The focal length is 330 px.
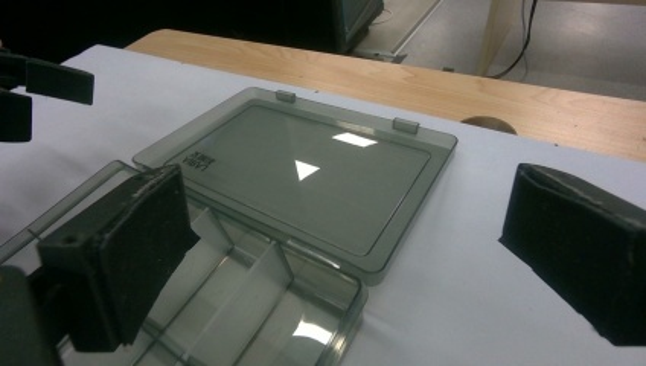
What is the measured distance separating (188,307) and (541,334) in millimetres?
185

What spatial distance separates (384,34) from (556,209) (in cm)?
201.4

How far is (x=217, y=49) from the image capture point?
0.471m

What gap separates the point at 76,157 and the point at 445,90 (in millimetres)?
361

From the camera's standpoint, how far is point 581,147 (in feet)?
0.834

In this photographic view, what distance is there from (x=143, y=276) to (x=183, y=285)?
0.131m

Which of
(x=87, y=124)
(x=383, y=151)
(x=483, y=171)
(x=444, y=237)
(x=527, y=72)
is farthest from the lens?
(x=527, y=72)

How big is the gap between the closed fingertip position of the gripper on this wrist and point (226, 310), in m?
0.079

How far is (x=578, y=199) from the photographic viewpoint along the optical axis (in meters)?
0.066

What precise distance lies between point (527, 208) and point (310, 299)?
5.22 inches

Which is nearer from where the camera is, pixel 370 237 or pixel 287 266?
pixel 287 266

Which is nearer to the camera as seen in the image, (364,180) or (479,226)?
(479,226)

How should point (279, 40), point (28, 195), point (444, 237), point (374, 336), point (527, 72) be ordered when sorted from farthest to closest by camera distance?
1. point (527, 72)
2. point (279, 40)
3. point (28, 195)
4. point (444, 237)
5. point (374, 336)

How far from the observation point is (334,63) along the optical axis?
39.6 centimetres

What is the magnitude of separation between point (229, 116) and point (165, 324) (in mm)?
185

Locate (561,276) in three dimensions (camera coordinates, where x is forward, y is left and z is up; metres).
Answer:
(0.071, -0.052, -0.020)

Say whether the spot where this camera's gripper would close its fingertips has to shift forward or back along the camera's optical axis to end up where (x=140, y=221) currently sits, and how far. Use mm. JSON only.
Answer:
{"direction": "back", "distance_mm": 43}

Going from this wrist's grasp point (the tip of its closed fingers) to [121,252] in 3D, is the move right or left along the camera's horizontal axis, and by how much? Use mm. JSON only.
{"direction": "left", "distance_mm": 47}

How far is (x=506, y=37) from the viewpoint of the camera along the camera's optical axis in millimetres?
1654

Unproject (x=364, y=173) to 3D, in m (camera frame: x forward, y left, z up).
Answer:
(0.241, -0.031, 0.007)

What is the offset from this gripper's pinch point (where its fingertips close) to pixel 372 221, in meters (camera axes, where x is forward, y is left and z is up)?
(0.098, -0.023, -0.018)

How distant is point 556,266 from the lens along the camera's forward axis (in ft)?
0.237

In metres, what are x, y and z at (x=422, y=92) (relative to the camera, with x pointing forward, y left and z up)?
(0.332, -0.101, 0.091)

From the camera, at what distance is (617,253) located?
0.194 ft

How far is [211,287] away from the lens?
0.646 ft

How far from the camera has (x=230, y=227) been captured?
0.209m

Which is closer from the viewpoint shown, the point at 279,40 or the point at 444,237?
the point at 444,237
